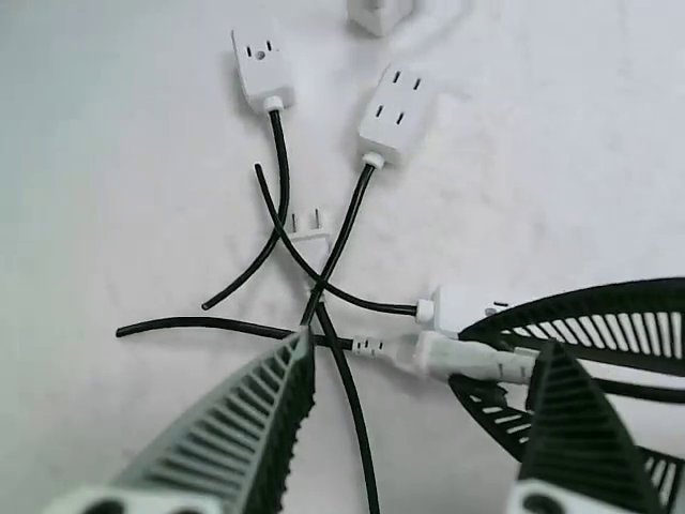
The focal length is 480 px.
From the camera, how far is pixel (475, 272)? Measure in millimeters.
229 mm.
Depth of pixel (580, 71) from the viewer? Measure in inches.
9.7 in.
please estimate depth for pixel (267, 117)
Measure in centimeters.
26.6 cm.
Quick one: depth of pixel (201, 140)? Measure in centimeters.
26.9 cm.
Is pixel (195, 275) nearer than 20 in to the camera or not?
Yes.
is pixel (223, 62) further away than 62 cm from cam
No.
